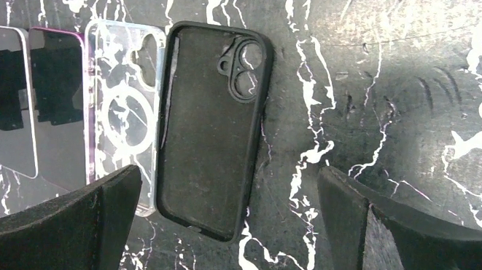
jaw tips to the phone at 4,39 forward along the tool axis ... 0.179 metres
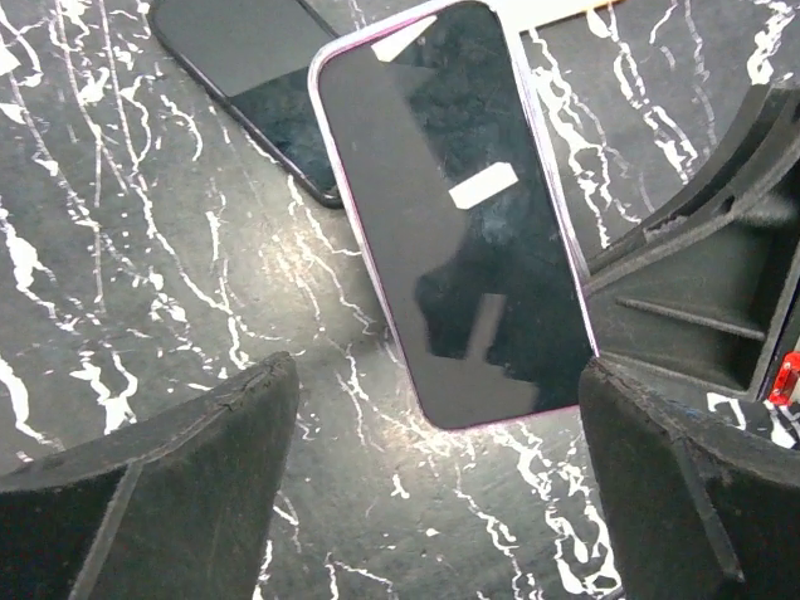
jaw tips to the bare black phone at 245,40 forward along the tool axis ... 0.224 metres
